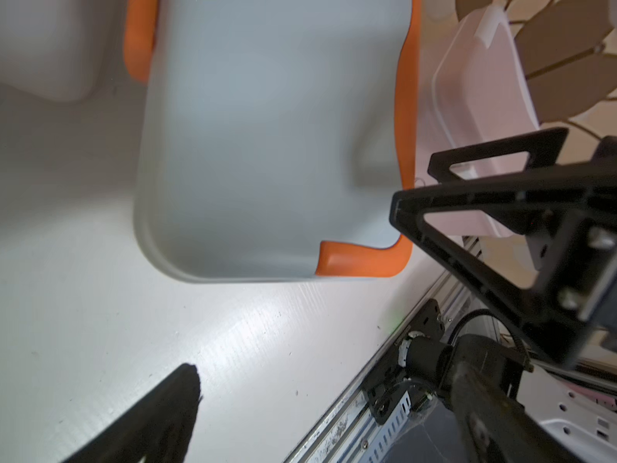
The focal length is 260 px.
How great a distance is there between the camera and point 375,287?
0.36 metres

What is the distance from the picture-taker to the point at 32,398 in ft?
0.60

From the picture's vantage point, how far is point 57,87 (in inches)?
7.57

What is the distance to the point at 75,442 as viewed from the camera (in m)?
0.19

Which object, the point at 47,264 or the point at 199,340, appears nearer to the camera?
the point at 47,264

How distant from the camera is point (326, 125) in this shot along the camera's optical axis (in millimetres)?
137

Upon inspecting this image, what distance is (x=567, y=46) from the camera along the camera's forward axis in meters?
0.34

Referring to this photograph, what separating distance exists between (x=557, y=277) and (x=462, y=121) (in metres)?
0.19

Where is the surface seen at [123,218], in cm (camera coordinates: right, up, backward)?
(-14.2, 0.9, -21.0)

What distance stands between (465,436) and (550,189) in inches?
3.29

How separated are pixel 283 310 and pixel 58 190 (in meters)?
0.20

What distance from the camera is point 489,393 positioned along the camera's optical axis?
2.87 inches

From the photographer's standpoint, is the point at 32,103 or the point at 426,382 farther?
the point at 426,382

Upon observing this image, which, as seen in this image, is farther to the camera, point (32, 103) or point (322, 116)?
point (32, 103)

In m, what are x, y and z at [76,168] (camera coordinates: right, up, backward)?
(-0.164, 0.043, -0.197)

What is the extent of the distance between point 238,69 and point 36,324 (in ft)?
0.67

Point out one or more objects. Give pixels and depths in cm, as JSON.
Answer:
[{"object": "pink kit", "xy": [474, 120], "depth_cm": 22.4}]

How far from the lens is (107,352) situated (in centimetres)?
20.4
